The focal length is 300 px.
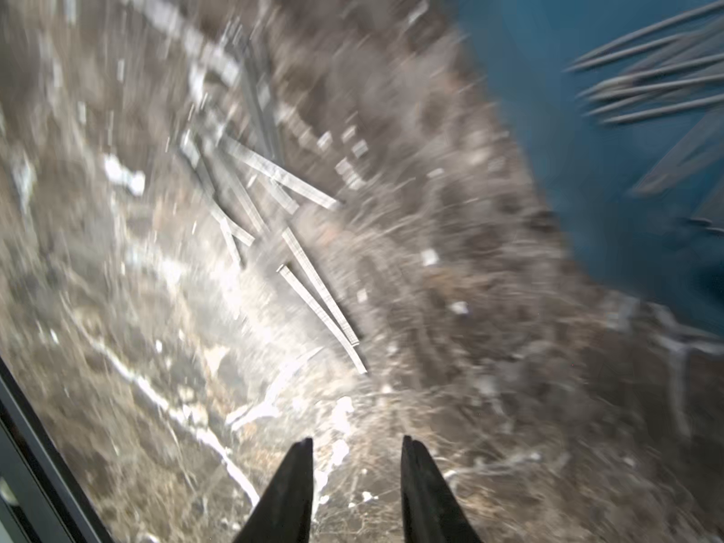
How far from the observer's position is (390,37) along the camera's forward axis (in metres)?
0.159

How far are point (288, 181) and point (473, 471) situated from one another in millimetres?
177

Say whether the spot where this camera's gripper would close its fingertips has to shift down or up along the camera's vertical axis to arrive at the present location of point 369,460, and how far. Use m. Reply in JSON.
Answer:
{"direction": "down", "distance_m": 0.046}

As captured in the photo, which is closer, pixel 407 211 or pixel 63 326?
pixel 407 211

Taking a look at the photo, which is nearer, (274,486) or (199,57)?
(274,486)

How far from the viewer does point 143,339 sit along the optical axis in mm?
178

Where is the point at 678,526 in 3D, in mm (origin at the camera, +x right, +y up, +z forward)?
(158, -119, 155)

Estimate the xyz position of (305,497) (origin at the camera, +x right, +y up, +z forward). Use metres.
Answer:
(-0.015, -0.056, 0.080)

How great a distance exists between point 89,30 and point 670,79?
0.304m

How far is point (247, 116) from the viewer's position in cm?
16.7

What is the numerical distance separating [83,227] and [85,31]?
10.5cm

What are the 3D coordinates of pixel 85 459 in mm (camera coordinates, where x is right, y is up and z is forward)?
(-176, -111, 185)

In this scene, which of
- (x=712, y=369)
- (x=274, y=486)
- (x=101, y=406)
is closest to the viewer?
(x=274, y=486)

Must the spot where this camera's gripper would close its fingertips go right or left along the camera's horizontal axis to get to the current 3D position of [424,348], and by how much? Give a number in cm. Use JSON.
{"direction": "right", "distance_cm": 3.5}

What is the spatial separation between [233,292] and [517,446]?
0.172 meters

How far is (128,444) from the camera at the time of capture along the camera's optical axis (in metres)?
0.182

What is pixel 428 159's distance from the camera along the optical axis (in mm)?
160

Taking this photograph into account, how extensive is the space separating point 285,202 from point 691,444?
9.22 inches

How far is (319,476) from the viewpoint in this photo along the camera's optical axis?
17.1 centimetres

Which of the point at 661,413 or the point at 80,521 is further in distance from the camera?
the point at 80,521

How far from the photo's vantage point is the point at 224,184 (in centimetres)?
17.0

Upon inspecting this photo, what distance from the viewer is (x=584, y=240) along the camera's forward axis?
0.152 meters

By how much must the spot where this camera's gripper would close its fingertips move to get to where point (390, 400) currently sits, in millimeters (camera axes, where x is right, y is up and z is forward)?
(18, -13, 72)

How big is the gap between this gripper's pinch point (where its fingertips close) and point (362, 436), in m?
0.081

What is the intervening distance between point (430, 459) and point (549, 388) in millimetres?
109

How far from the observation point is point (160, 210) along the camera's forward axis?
0.571 ft

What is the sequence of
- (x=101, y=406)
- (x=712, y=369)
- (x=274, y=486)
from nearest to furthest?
(x=274, y=486), (x=712, y=369), (x=101, y=406)
